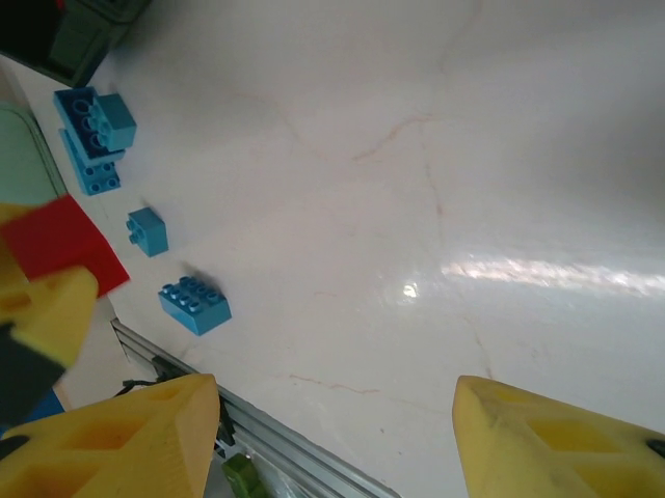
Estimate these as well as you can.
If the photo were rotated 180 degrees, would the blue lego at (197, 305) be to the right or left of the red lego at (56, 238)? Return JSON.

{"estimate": "left"}

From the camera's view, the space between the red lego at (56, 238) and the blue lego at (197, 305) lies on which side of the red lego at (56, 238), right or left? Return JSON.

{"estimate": "right"}

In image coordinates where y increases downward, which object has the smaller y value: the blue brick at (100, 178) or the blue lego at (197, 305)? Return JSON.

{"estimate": "the blue brick"}

